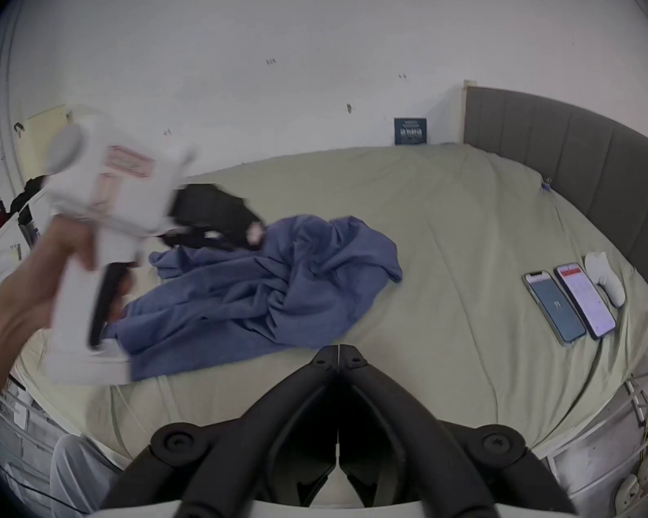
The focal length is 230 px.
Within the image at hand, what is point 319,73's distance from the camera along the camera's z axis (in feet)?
2.779

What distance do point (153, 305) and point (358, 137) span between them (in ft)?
3.615

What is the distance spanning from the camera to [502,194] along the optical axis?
47.7 cm

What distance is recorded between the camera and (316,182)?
66.1 cm

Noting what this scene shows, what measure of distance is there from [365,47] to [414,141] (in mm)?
546

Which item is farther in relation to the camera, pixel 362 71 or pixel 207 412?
pixel 362 71

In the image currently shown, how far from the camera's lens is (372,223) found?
46.0 cm

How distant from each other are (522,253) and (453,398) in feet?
1.023

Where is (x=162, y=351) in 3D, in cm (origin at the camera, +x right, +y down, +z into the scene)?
(-24.0, 13.7, 27.2)

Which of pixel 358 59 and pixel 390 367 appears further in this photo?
pixel 358 59

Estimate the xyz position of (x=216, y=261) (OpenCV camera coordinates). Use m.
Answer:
(-0.189, 0.006, 0.381)

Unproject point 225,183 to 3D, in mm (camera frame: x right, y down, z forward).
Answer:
(-377, -283, 804)

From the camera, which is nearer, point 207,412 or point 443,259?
point 207,412

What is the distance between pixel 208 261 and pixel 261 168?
24.31 inches

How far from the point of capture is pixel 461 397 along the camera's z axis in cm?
19.7

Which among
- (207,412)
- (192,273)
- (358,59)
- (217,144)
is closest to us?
(207,412)

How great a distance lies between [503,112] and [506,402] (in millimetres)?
963

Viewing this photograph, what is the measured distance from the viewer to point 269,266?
1.186 ft

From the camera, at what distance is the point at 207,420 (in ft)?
0.689

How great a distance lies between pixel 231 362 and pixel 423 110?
4.171ft

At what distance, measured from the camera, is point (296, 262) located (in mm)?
351

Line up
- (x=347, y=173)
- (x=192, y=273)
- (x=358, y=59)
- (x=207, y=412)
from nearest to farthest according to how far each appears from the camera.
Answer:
(x=207, y=412)
(x=192, y=273)
(x=347, y=173)
(x=358, y=59)

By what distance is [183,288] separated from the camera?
0.337 metres
